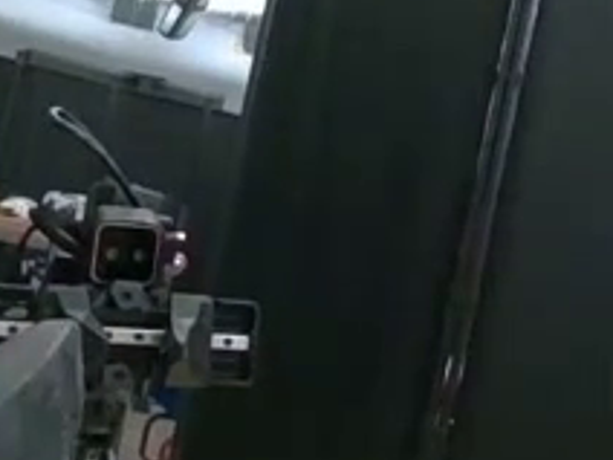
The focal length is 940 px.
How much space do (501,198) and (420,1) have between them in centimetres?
39.8

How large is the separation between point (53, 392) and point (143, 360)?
52.2 cm

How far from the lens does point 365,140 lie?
5.463ft

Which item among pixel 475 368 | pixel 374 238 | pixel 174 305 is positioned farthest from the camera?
pixel 374 238

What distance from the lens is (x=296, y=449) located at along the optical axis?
5.282 feet

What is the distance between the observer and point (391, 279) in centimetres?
157.5

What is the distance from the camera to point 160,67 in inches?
192.63

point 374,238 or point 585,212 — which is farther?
point 374,238

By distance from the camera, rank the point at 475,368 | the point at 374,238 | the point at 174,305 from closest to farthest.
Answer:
the point at 174,305
the point at 475,368
the point at 374,238

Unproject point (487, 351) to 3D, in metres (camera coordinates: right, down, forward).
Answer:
(0.279, 0.189, 1.493)

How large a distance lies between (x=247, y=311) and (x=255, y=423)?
106.0cm

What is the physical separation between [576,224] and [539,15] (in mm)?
339

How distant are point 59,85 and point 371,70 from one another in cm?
323.5

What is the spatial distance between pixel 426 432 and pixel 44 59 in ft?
11.961

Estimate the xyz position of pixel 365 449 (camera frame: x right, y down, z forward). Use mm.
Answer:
(93, 354, 1540)

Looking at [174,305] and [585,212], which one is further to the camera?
[585,212]

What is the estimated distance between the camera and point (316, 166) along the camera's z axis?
5.610ft

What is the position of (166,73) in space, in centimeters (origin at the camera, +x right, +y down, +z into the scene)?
(-74.5, -82.5, 489.8)

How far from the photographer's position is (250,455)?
5.456 feet

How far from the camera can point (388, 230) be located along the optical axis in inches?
62.96

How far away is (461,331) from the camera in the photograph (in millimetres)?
1491

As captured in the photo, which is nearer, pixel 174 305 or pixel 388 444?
pixel 174 305

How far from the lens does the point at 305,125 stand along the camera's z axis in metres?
1.747
